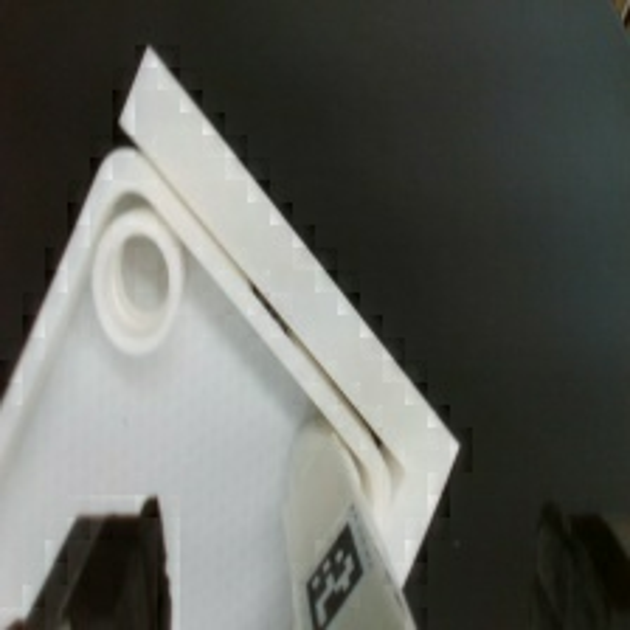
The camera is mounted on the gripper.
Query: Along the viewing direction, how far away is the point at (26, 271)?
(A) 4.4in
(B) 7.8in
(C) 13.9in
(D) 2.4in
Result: B
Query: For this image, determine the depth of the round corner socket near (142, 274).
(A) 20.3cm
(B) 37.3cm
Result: A
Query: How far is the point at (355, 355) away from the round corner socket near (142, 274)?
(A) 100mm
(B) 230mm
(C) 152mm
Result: A
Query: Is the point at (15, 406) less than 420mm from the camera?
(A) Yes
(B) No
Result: A
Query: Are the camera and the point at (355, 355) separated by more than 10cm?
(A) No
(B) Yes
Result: B
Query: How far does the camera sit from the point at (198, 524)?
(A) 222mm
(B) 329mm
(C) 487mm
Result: A
